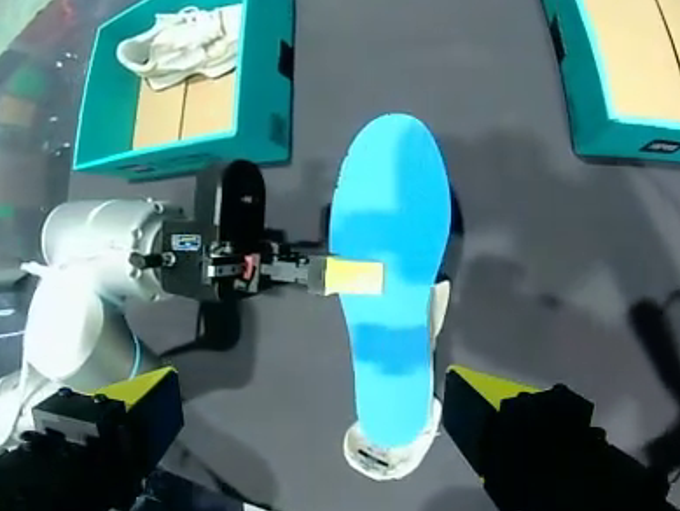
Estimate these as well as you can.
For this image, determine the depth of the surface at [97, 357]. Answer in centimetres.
~28.0 cm
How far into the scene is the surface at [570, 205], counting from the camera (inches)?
~15.8 in
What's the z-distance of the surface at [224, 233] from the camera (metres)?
~0.265 m
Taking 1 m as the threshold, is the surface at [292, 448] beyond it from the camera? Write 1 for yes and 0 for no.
0
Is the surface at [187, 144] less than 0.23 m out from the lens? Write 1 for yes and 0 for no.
0
